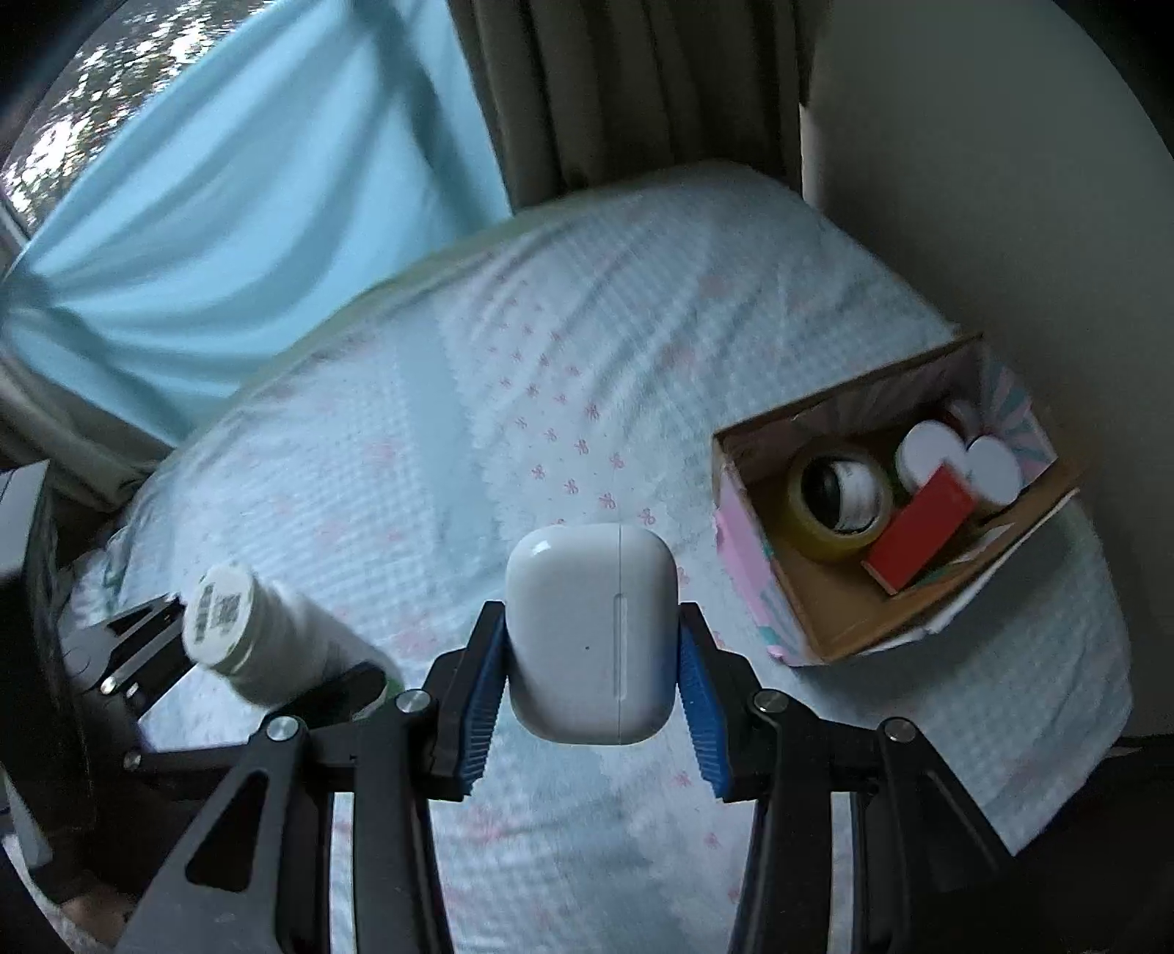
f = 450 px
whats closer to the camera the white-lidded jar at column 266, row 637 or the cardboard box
white-lidded jar
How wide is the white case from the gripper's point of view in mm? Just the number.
41
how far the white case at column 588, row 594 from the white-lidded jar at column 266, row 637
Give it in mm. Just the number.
98
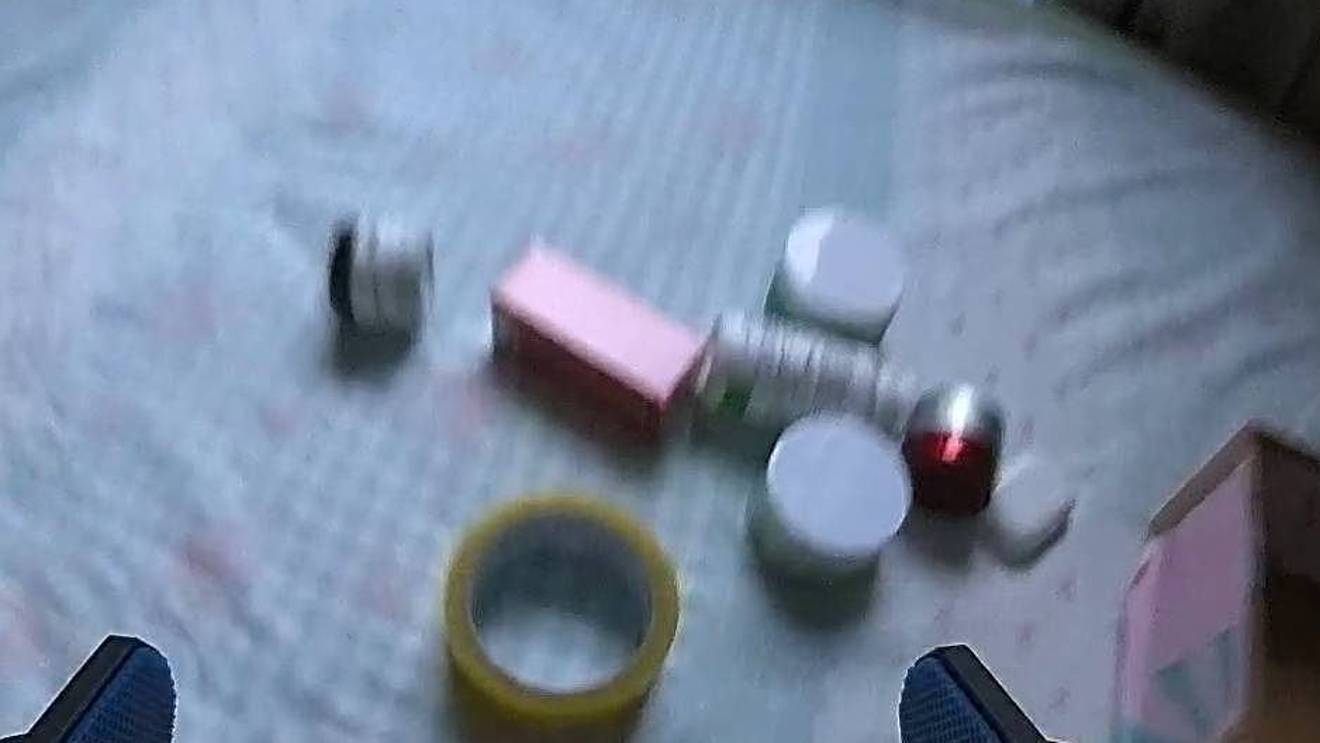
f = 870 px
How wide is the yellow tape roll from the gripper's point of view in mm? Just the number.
89
